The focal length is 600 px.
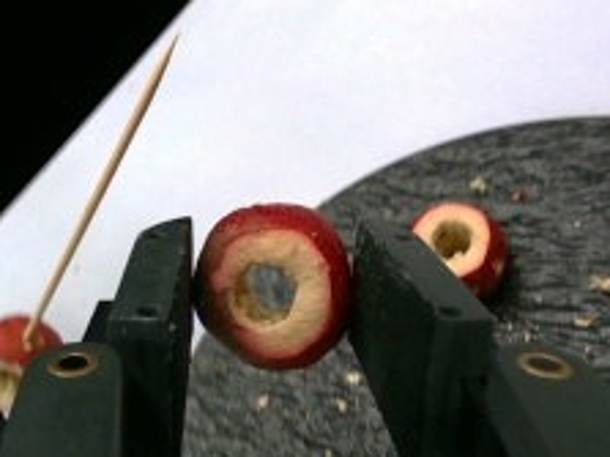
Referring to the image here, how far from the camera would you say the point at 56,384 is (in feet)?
0.204

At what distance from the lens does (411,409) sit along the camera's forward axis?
0.262ft

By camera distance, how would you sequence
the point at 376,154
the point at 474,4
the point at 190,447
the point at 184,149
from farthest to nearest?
the point at 184,149
the point at 474,4
the point at 376,154
the point at 190,447

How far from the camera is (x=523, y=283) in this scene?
0.188 metres

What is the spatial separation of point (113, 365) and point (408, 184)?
0.557 feet

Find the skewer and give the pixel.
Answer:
(108,173)

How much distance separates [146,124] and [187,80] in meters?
0.045

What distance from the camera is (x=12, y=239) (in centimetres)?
42.1

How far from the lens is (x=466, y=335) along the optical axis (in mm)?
73

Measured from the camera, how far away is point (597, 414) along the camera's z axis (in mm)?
65

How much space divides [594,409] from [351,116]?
0.248 m

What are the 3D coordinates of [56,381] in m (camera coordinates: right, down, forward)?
(-0.027, 0.017, 0.062)

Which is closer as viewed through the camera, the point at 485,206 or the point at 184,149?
the point at 485,206

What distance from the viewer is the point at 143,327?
2.80 inches

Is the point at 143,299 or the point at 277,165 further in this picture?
the point at 277,165

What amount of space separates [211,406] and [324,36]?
24.4 centimetres

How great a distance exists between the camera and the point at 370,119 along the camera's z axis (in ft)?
0.961

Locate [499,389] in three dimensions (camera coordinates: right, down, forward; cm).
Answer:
(2.2, 1.8, 7.0)
